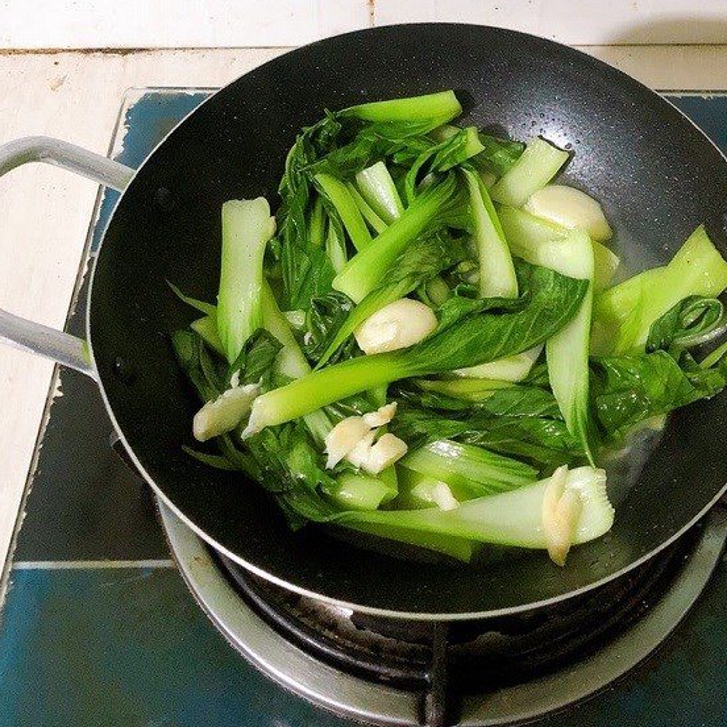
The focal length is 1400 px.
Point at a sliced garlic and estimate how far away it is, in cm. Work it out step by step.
Location: (560, 515)
Edge pixels: (557, 565), (561, 465)
Apparent span = √((561 - 557)² + (565 - 465)²) = 100 px
Actual span ≈ 4.2 cm
Distance from the camera = focal length · actual span / apparent span = 1400 · 4.2 / 100 = 58.8 cm
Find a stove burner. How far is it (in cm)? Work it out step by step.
Location: (449, 651)
Edge pixels: (232, 643), (682, 615)
Apparent span = √((682 - 232)² + (643 - 615)²) = 451 px
Actual span ≈ 19.4 cm
Distance from the camera = focal length · actual span / apparent span = 1400 · 19.4 / 451 = 60.2 cm
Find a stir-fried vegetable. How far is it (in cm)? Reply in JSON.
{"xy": [440, 336], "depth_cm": 65.2}
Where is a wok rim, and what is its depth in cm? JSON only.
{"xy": [485, 613], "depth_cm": 54.0}
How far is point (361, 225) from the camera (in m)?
0.696
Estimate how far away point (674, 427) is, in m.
0.650
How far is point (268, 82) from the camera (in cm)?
71.0
